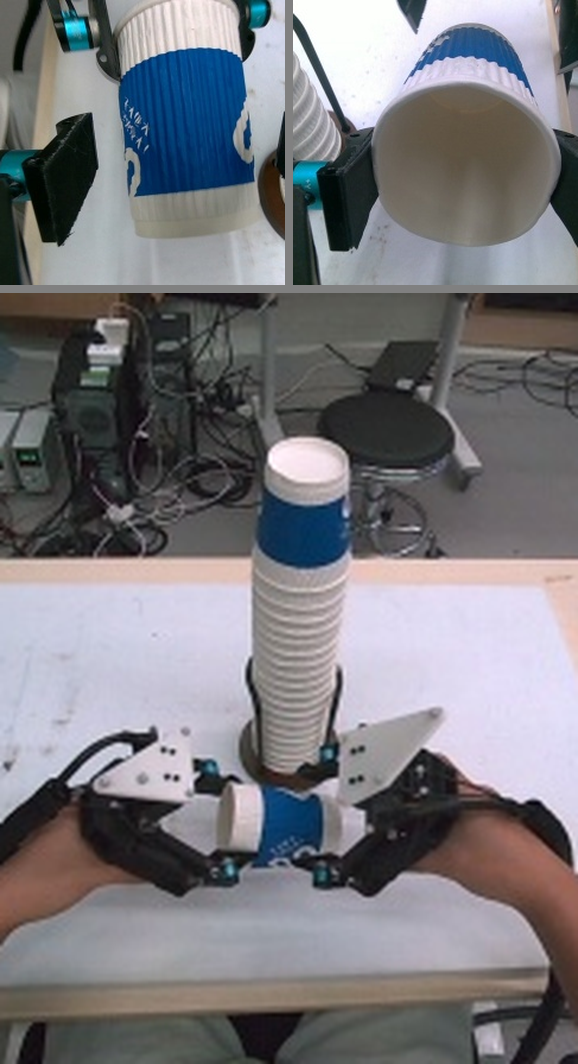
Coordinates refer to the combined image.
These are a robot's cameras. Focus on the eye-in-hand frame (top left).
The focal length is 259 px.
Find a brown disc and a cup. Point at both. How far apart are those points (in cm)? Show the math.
Brown disc: pixel (283, 219), depth ~ 21.9 cm
Cup: pixel (188, 130), depth ~ 10.1 cm
Gap across the image ~ 11.6 cm
Depth gap = 21.9 - 10.1 = 11.8 cm
Distance = sqrt(gap across the image**2 + depth gap**2) = sqrt(11.6**2 + 11.8**2) = 16.5 cm
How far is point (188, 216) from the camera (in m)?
0.099
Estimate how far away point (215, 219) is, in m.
0.099
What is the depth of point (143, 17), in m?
0.110
